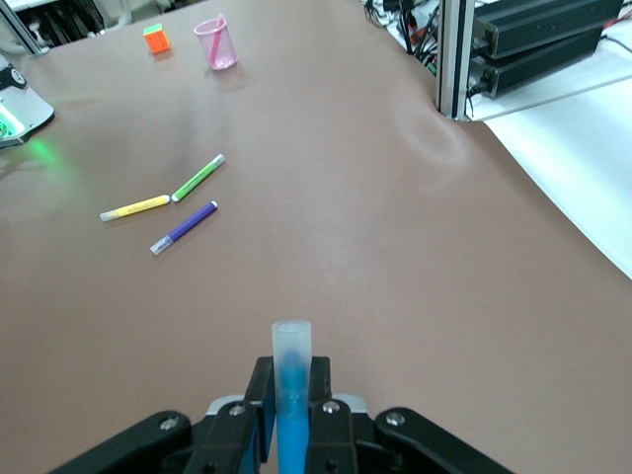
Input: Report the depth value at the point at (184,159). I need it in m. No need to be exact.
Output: ~0.79 metres
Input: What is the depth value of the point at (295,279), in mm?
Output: ~534 millimetres
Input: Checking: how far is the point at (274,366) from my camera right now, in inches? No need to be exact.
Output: ~6 inches
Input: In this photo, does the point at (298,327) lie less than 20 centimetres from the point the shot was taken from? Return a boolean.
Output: True
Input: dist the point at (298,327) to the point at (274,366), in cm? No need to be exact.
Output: ~2 centimetres
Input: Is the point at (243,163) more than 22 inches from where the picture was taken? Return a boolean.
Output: True
